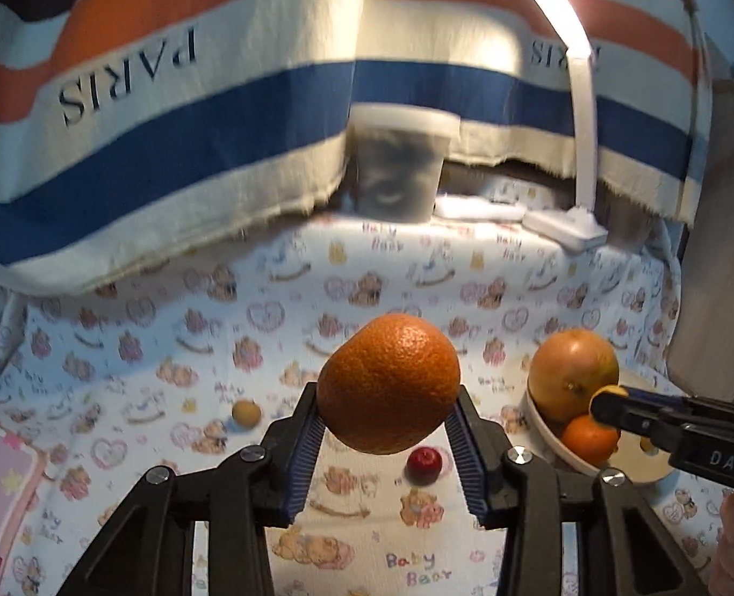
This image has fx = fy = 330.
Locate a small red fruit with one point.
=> (425, 464)
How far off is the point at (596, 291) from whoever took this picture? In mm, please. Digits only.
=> 349
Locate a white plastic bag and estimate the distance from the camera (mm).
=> white plastic bag not found
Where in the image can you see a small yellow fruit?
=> (245, 412)
